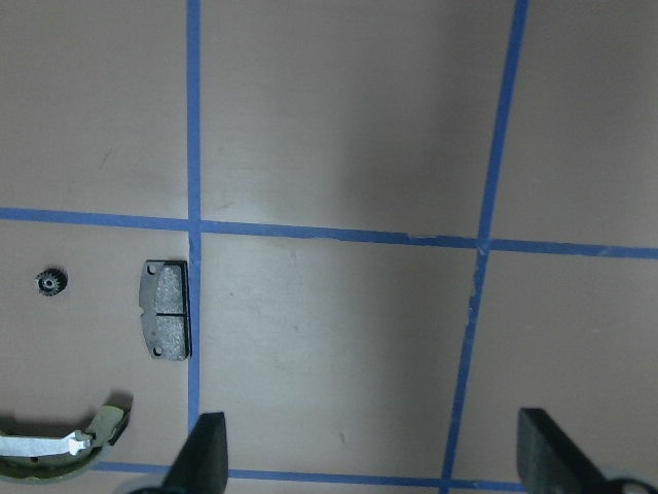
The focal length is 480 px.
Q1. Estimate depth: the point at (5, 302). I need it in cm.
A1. Depth: 40.8 cm.

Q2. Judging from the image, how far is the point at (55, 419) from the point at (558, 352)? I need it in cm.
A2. About 46.2 cm, straight-line.

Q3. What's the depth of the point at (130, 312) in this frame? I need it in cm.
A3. About 41.2 cm from the camera.

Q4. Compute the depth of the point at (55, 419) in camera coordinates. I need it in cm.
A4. Depth: 43.8 cm.

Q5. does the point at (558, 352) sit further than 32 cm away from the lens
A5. Yes

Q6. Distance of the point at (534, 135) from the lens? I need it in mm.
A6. Somewhere near 377 mm.

